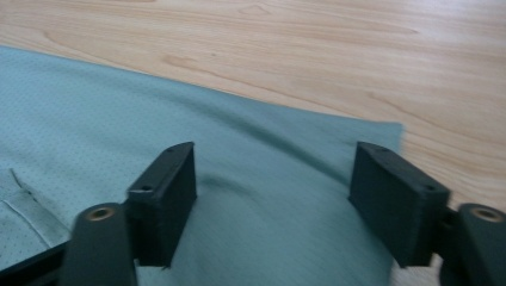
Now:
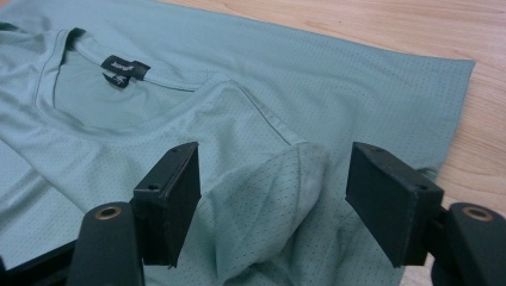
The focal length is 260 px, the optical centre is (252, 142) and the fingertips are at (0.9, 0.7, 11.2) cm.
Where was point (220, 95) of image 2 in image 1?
out of view
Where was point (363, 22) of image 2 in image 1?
[246, 53]
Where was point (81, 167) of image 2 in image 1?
out of view
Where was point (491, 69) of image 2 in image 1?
[417, 121]
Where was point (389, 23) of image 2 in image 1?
[281, 53]
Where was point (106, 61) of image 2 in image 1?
out of view
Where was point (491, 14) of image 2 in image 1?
[403, 36]
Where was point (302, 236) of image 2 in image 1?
out of view
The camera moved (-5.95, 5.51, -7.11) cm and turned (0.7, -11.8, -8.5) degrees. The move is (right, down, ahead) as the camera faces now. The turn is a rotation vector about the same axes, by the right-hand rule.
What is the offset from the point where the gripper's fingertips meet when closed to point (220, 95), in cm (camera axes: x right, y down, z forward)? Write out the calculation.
Same point in image 1: out of view, so can't triangulate
Depth by eye ≈ 18.6 cm
Right of the camera = (x − centre x) × depth ÷ focal length = (220 − 252) × 18.6 ÷ 260 = -2.3 cm
Down from the camera = (y − centre y) × depth ÷ focal length = (95 − 142) × 18.6 ÷ 260 = -3.4 cm
From the fingertips = (right, down, depth) − fingertips = (-2.3, -3.4, 18.6) − (0.9, 0.7, 11.2) = (-3.2, -4.1, 7.4) cm
Between the fingers? no
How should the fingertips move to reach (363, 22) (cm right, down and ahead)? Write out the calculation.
Same point in image 1: (246, 53)
Lens distortion: small
With the camera's turn undone = (246, 53) rotated by (-0.7, 11.8, 8.5) degrees = (313, 59)
Disparity in x = 313 − 363 = -50 px
Pixels from centre = 313 − 252 = 61 px
Depth = (focal length × move right − pixels from centre × move ahead) ÷ disparity = (260 × (-5.95) − 61 × (-7.11)) ÷ (-50) = (-1547 − (-433.71)) ÷ (-50) = -1113.29 ÷ (-50) = 22.3 cm
Right of the camera ≈ 9.6 cm
Down from the camera ≈ -10.5 cm
From the fingertips = (right, down, depth) − fingertips = (9.6, -10.5, 22.3) − (0.9, 0.7, 11.2) = (8.7, -11.2, 11.1) cm
Between the fingers? no
